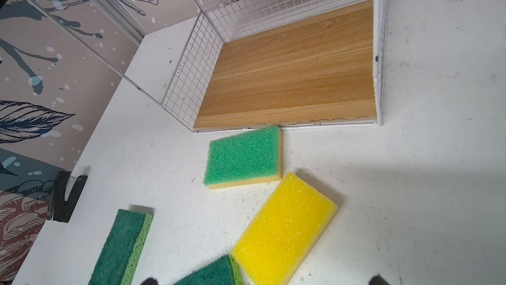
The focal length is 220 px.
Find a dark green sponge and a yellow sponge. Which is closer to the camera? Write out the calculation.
Dark green sponge: at (113, 273), depth ~ 33.3 cm
Yellow sponge: at (276, 242), depth ~ 24.1 cm
Compare the depths: 24.1 < 33.3
Closer to the camera: yellow sponge
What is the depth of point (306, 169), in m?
0.28
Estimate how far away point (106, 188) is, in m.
0.47
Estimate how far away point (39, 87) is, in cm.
56.6
